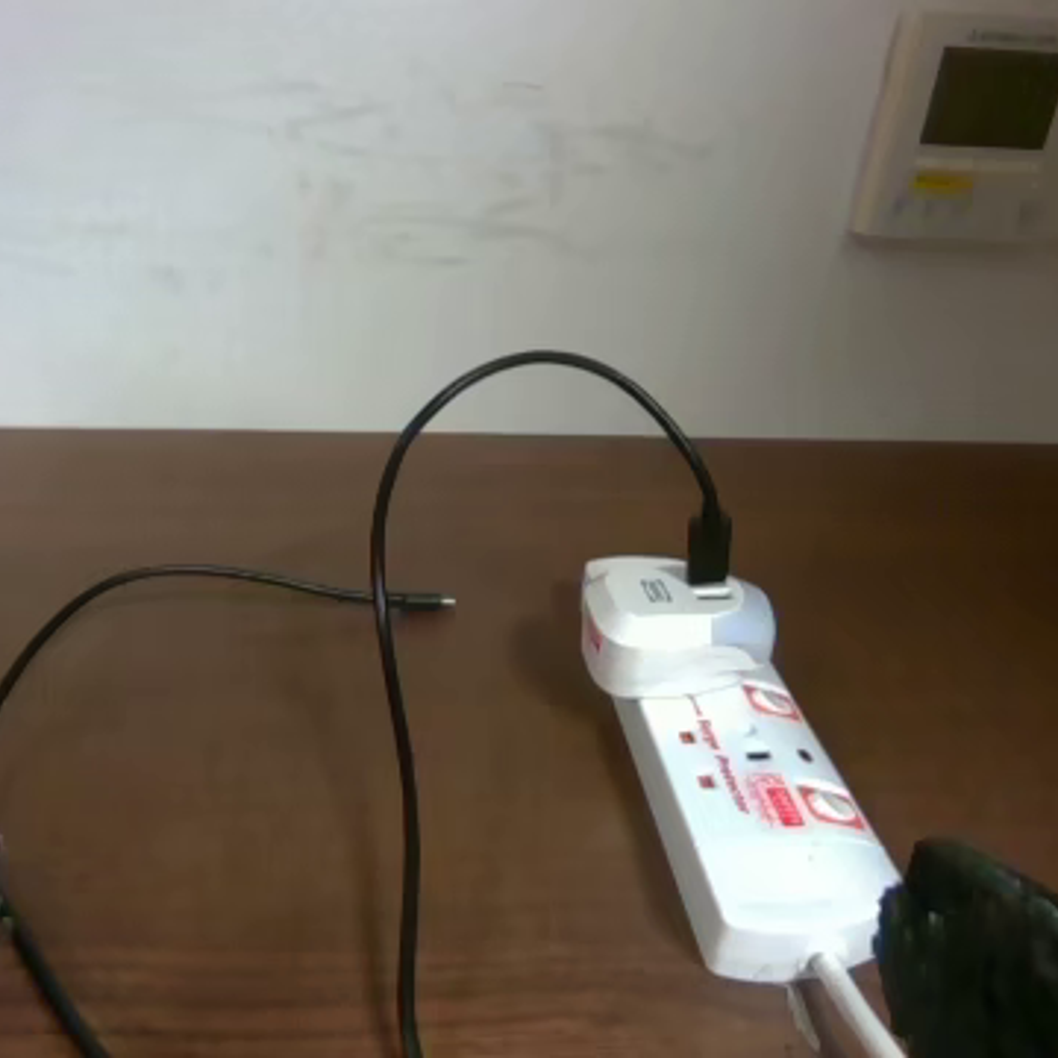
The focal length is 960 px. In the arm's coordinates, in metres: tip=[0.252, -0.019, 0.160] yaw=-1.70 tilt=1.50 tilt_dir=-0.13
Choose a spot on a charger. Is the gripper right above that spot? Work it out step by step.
Charger: at (398, 739)
Going straight down, the gripper lands: below the picture
Error right in the picture ≈ -0.013 m
Error up in the picture ≈ 0.200 m
Picture right, in the arm's axes = (cos(yaw), sin(yaw)) = (cos(-1.70), sin(-1.70)) = (-0.129, -0.992)
Picture up, in the arm's axes = (-sin(yaw), cos(yaw)) = (0.992, -0.129)
Move = error right × picture right + error up × picture up = -0.013 × (-0.129, -0.992) + 0.200 × (0.992, -0.129) = (0.200, -0.013) m
New position = tip + move = (0.252, -0.019) + (0.200, -0.013) = (0.452, -0.032) m
Length of the move = √(0.200² + (-0.013)²) = 0.200 m
Lined up (within 0.02 m)? 0.200 ≥ 0.02, so no
